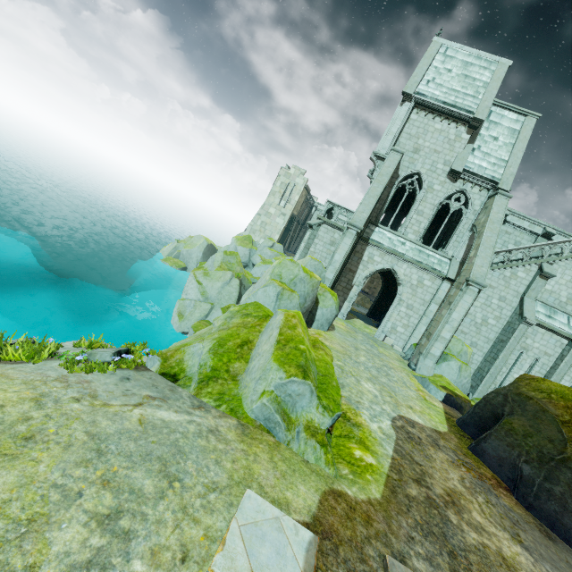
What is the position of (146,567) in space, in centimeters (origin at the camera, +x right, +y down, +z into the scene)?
(-123, 248, 251)

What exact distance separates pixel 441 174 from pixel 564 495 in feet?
59.7

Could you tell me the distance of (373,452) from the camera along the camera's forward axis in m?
6.39

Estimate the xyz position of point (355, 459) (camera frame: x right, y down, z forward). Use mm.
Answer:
(1436, 3604, 5930)

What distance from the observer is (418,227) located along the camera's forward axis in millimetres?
19922

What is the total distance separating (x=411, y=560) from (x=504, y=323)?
20451 mm

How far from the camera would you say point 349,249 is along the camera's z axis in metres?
16.3

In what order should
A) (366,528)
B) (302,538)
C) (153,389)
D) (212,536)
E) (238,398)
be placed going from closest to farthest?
1. (212,536)
2. (302,538)
3. (366,528)
4. (153,389)
5. (238,398)

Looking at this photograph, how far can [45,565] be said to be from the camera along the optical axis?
224 cm

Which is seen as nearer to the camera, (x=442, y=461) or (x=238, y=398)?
(x=238, y=398)

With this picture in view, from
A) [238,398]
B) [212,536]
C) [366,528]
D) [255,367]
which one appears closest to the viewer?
[212,536]

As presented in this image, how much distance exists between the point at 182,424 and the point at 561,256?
80.6ft

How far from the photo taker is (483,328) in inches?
784

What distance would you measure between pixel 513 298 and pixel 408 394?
13.7m

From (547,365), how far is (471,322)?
4.85 meters

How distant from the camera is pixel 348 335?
1642 centimetres

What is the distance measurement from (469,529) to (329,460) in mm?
3090

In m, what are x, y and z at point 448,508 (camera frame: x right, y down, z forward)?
(3.24, 4.44, 5.71)

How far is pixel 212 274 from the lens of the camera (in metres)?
26.1

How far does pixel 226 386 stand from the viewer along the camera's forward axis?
6.34 meters

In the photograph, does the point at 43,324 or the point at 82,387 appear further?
the point at 43,324

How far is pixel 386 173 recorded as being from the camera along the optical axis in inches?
704

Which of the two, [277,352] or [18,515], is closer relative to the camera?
[18,515]
